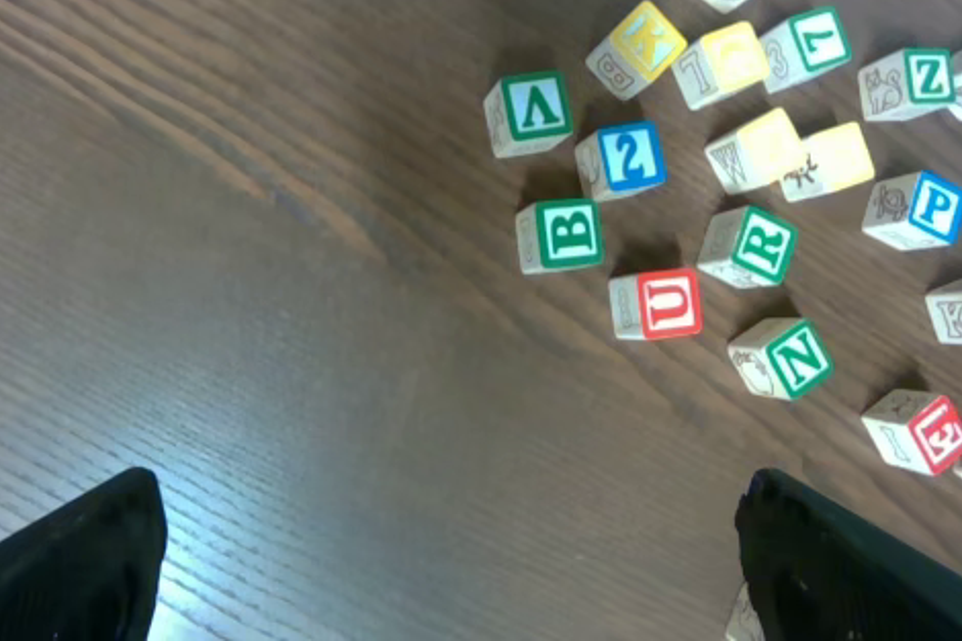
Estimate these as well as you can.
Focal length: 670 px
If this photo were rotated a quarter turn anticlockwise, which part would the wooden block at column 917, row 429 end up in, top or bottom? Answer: Top
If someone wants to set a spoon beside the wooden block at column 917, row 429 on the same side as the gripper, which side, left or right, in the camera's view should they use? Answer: Left
